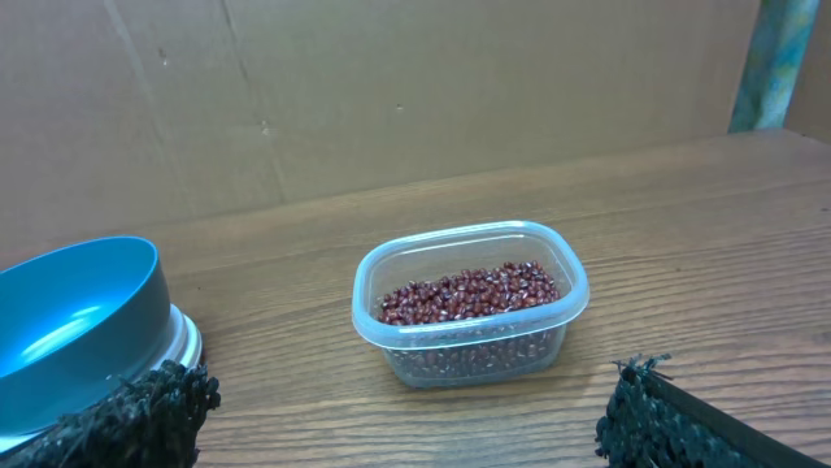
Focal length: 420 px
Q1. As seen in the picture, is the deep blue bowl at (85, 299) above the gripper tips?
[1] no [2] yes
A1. 2

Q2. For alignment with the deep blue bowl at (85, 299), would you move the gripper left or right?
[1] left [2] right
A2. 1

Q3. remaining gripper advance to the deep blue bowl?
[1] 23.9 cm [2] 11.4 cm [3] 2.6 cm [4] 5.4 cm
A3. 1

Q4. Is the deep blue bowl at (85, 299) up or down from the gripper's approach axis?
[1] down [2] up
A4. 1

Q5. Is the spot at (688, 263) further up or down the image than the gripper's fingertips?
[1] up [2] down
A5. 1

